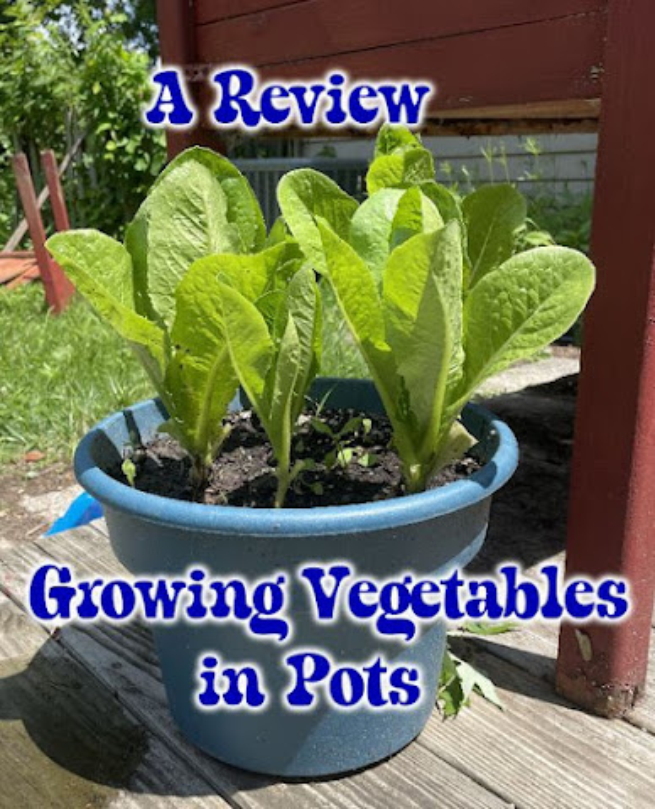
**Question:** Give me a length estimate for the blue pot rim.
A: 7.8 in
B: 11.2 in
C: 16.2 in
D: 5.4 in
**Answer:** B

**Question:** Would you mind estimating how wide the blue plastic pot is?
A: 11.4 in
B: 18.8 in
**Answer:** A

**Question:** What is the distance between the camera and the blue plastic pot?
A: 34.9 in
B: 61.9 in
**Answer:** A

